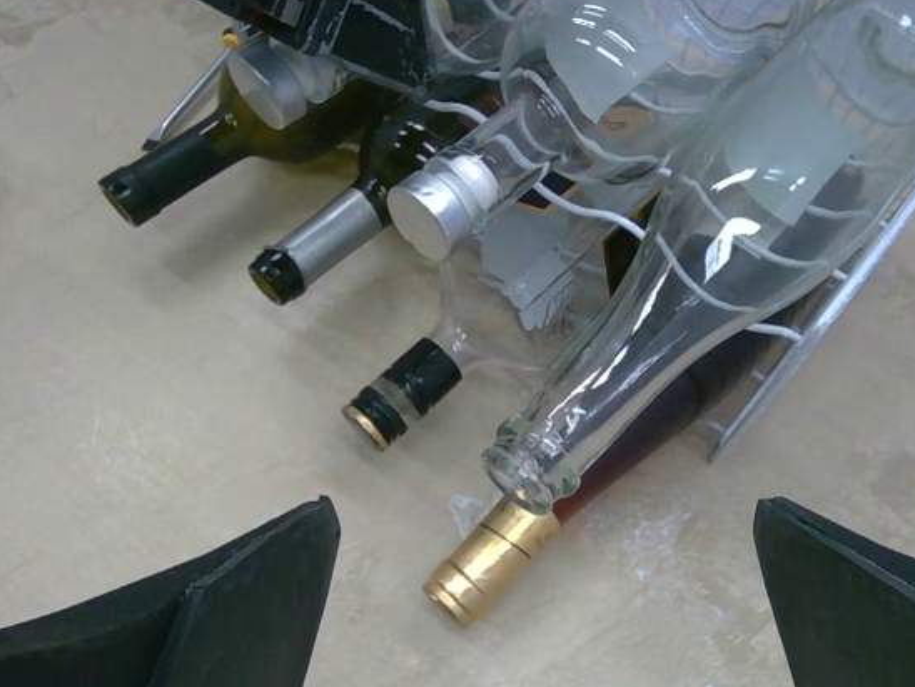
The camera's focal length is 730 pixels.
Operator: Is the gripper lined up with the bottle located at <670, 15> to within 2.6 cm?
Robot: no
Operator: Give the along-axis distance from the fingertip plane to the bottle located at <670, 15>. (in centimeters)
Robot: Close to 22.4 cm.
